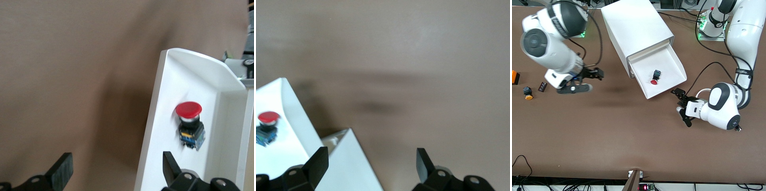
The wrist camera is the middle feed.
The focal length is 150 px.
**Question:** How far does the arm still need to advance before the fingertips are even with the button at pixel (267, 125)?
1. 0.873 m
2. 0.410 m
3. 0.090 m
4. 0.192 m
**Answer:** 4. 0.192 m

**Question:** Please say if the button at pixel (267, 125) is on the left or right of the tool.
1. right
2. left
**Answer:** 2. left

